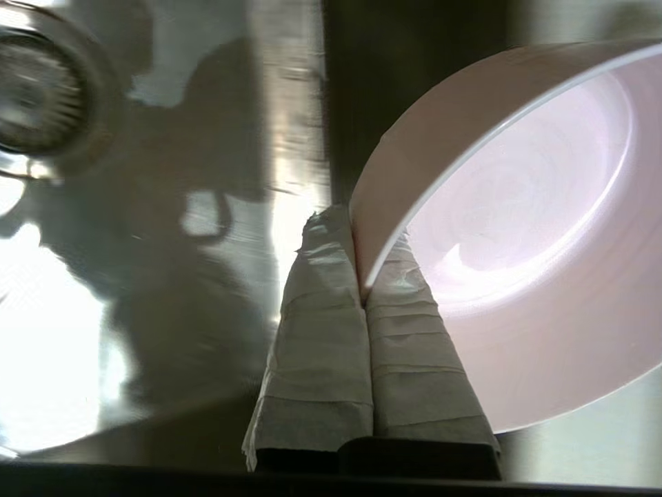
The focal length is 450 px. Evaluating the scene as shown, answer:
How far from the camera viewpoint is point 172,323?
1.272 feet

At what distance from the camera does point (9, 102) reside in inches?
12.17

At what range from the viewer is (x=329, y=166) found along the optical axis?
41.5 centimetres

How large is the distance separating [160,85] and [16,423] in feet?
0.954

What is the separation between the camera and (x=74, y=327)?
34.8 cm

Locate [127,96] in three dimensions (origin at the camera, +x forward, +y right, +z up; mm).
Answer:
(351, -166, 123)

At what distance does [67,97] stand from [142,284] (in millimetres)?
158

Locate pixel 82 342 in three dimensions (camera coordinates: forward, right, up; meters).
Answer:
(0.352, -0.204, -0.077)

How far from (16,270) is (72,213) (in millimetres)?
58

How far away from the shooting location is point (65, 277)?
34.4 centimetres

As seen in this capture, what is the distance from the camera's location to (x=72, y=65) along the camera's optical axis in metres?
0.328

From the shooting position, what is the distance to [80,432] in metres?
0.353

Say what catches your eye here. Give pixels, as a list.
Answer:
- pale pink bowl (541, 228)

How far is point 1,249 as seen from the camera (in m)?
0.317

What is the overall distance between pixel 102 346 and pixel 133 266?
7.1cm
